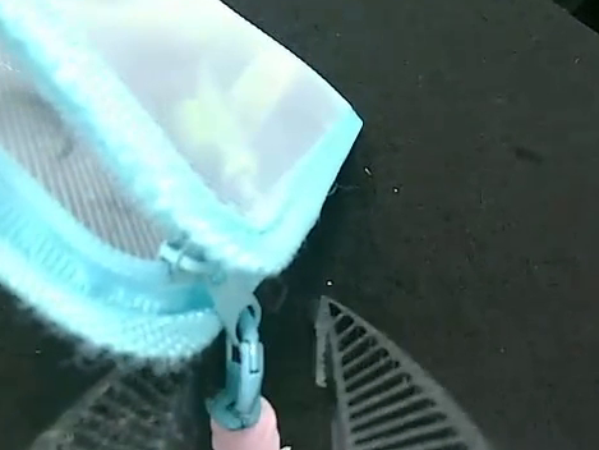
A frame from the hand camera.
The distance between the lens and pixel (91, 366) is 0.188 m.
In camera coordinates, pixel (19, 417) has a depth of 0.176 m.
Pixel (364, 120) sits 0.278 m from the camera.
The distance from the camera to pixel (450, 363) is 0.227 m.
Ranking pixel (539, 380) and pixel (525, 152) by depth, the farther comes out as pixel (525, 152).
The distance between the camera and pixel (296, 335) comes out to 0.214 m.
In the real scene, pixel (91, 366) and pixel (539, 380) are separated by 0.172 m, point to point.
